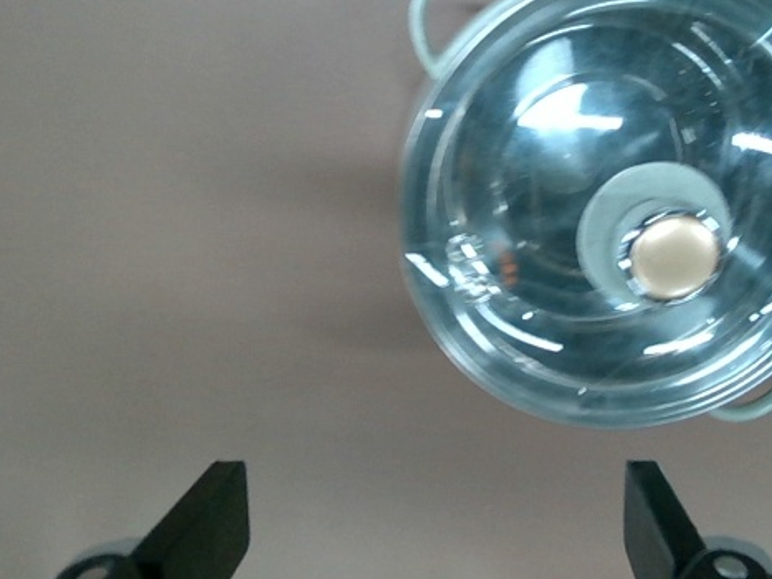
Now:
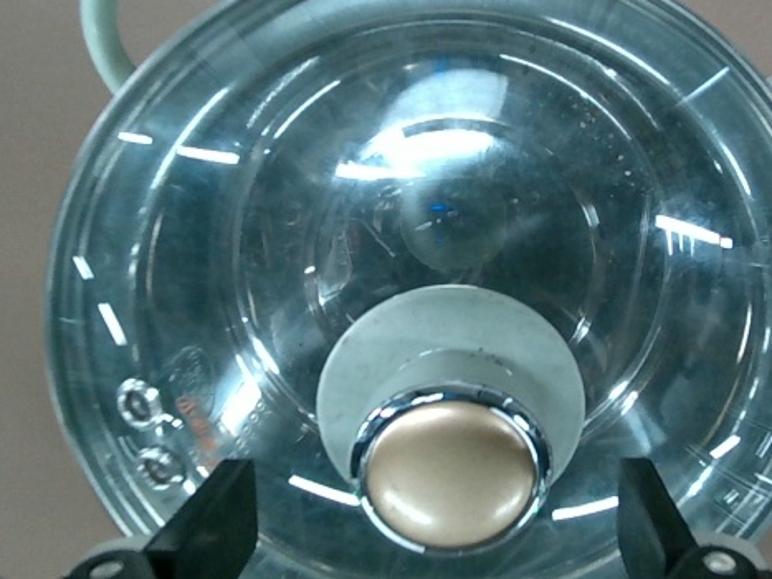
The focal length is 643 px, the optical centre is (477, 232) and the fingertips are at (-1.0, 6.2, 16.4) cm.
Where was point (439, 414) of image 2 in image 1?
[667, 223]
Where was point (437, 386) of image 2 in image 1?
[660, 210]
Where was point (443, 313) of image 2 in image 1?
[650, 177]
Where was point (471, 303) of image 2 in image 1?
[663, 170]
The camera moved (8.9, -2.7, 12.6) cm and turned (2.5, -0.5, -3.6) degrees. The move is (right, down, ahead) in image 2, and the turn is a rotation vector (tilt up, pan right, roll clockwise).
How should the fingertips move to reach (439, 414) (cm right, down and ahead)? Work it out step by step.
Match in image 1: (667, 223)
Lens distortion: small
Corrected for the turn = (667, 223) rotated by (-2.5, 0.5, 3.6) degrees = (673, 263)
Disparity in x = 673 - 439 = 234 px
Pixels from centre = 673 - 477 = 196 px
Depth = (focal length * move right - pixels from centre * move ahead) / disparity = (643 * 8.9 - 196 * 12.6) / 234 = (5722.7 - 2469.6) / 234 = 3253.1 / 234 = 13.9 cm
Right of the camera = (x - centre x) * depth / focal length = (439 - 477) * 13.9 / 643 = -0.8 cm
Down from the camera = (y - centre y) * depth / focal length = (414 - 232) * 13.9 / 643 = 3.9 cm
Offset = (right, down, depth) - fingertips = (-0.8, 3.9, 13.9) - (-1.0, 6.2, 16.4) = (0.2, -2.3, -2.5) cm
Would the fingertips close on that exact spot? no
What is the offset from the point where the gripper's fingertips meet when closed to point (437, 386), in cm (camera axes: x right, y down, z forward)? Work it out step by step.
Match in image 1: (660, 210)
Lens distortion: small
Corrected for the turn = (660, 210) rotated by (-2.5, 0.5, 3.6) degrees = (666, 250)
Disparity in x = 666 - 437 = 229 px
Pixels from centre = 666 - 477 = 189 px
Depth = (focal length * move right - pixels from centre * move ahead) / disparity = (643 * 8.9 - 189 * 12.6) / 229 = (5722.7 - 2381.4) / 229 = 3341.3 / 229 = 14.6 cm
Right of the camera = (x - centre x) * depth / focal length = (437 - 477) * 14.6 / 643 = -0.9 cm
Down from the camera = (y - centre y) * depth / focal length = (386 - 232) * 14.6 / 643 = 3.5 cm
Offset = (right, down, depth) - fingertips = (-0.9, 3.5, 14.6) - (-1.0, 6.2, 16.4) = (0.1, -2.7, -1.8) cm
Would the fingertips close on that exact spot? no
